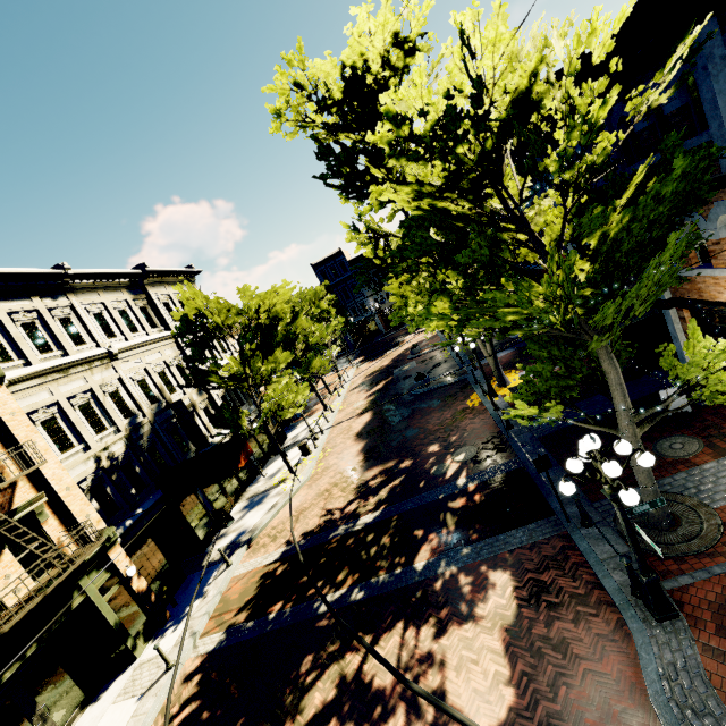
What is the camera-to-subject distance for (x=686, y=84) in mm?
7055

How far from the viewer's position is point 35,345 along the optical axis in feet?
46.7

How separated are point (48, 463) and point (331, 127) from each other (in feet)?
53.3

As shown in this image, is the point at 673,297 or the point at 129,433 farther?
the point at 129,433

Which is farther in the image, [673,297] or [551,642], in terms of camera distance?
[673,297]

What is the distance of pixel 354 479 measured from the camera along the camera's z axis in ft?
55.5

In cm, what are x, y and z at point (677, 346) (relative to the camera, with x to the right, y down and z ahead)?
(898, -47, 1036)

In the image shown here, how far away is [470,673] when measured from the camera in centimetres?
712

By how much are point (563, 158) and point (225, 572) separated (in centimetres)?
1699

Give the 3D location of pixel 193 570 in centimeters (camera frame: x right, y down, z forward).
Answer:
(-747, 912, 1599)

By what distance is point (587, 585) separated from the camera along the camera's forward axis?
24.8 ft

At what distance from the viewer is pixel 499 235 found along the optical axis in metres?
6.36

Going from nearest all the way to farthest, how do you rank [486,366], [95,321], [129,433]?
[129,433]
[95,321]
[486,366]

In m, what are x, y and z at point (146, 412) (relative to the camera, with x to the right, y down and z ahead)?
(-10.45, 2.39, 17.55)

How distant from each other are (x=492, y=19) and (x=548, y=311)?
440 cm

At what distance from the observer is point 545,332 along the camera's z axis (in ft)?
25.1

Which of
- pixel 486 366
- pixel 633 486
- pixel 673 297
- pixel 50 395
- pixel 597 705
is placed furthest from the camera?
pixel 486 366

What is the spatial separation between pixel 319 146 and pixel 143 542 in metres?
17.4

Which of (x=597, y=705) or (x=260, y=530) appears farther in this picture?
(x=260, y=530)

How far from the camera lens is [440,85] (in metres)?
6.26

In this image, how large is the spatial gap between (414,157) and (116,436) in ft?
52.8

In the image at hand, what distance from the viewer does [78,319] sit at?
16.5m

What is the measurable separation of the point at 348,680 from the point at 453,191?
1046 cm
